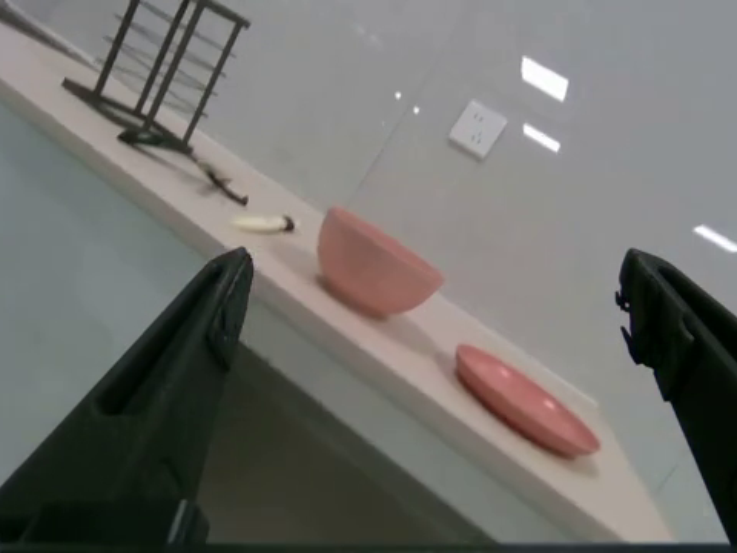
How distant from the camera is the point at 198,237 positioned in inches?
17.52

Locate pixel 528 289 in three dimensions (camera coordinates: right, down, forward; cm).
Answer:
(30.4, 2.5, 93.2)

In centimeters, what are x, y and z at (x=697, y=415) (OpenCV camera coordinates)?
(6.1, 2.6, 8.8)

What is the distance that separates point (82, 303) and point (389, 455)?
1.112 ft

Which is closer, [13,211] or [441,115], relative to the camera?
[13,211]

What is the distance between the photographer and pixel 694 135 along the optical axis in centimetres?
83.0

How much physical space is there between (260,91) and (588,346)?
880 millimetres

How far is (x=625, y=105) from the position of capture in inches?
34.13

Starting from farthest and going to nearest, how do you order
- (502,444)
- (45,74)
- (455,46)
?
(455,46) > (45,74) > (502,444)

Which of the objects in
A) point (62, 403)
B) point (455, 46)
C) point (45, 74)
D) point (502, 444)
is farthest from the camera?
point (455, 46)

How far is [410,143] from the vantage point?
3.315 feet

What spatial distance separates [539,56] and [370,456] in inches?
32.40

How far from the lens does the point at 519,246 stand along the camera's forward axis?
937mm

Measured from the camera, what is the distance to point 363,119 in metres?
1.046

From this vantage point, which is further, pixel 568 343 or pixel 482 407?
pixel 568 343

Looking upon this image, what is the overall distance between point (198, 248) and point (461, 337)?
1.331 feet

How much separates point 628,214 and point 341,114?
1.992 feet

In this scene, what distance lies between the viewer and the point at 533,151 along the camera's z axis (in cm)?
92.5

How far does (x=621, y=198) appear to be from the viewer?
0.873 metres

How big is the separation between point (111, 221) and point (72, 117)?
0.153 metres

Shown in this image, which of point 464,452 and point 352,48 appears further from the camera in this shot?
point 352,48

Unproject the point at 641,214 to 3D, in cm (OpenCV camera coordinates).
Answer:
(48.8, -11.2, 86.2)

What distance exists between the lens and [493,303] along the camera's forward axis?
0.956m
